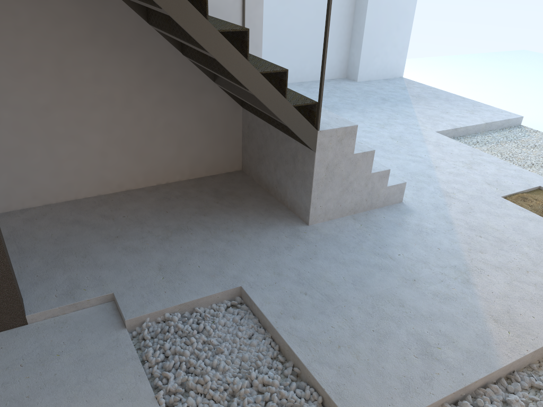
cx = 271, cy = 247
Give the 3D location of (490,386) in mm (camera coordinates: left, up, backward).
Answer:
(-1099, -697, -2347)

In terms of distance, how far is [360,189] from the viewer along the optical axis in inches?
142

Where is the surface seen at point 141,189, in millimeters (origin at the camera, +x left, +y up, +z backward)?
(1084, 483, -3914)

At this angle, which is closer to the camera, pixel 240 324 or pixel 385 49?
pixel 240 324

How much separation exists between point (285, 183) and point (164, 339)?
5.46 feet

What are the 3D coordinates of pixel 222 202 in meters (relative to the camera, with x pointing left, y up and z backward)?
(0.40, 0.36, -3.78)

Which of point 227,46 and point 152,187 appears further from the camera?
point 152,187

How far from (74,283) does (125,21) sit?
6.11ft

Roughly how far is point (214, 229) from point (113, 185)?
3.38 feet

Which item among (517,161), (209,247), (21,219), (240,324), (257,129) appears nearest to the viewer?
(240,324)

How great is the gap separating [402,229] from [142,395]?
2.24 m

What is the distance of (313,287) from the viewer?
288 centimetres

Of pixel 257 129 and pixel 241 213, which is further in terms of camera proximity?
pixel 257 129

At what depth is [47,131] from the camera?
11.1 feet

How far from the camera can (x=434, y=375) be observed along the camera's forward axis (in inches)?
91.2

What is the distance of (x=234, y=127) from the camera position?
4.10 metres

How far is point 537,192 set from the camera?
425 centimetres

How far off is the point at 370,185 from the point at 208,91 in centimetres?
152

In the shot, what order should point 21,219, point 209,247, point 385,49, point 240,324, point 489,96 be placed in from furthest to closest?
point 489,96, point 385,49, point 21,219, point 209,247, point 240,324

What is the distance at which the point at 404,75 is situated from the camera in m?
11.5

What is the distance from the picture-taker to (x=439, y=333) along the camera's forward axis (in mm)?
2574

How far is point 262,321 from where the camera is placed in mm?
2696

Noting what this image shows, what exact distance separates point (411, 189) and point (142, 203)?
2.30 m
